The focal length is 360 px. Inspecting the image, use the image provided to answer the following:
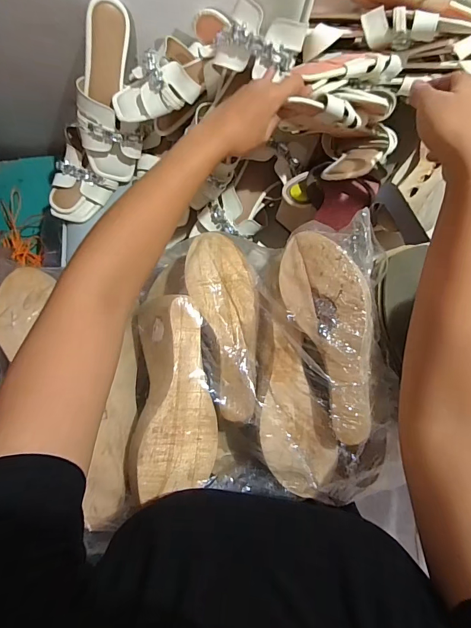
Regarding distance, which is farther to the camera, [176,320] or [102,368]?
[176,320]

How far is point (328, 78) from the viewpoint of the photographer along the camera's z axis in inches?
17.95

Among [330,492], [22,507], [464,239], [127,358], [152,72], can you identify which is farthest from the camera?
[152,72]

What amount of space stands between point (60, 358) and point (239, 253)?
21.1 cm

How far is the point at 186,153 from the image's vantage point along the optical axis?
357mm

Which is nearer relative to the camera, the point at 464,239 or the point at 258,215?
the point at 464,239

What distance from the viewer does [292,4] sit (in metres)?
0.41

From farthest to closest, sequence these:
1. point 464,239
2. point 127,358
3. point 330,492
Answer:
point 127,358 → point 330,492 → point 464,239

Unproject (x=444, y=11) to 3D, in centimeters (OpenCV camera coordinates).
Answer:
(25.6, -37.0, 44.2)

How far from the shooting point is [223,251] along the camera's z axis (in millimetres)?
398

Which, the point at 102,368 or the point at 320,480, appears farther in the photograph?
the point at 320,480

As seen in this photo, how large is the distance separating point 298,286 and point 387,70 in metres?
0.34

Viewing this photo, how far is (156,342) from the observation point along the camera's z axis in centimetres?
37.1

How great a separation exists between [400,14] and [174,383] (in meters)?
0.50

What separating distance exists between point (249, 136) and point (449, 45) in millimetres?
338

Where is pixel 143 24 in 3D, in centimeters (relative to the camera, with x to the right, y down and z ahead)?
(-13.9, -43.5, 54.0)

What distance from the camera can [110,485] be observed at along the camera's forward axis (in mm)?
342

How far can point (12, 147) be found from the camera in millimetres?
793

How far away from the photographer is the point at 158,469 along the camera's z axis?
1.057 feet

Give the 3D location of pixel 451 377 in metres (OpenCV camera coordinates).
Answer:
(0.169, 0.050, 0.285)

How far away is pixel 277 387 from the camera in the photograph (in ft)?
1.23

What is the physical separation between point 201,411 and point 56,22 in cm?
60.6

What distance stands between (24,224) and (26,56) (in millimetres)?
310
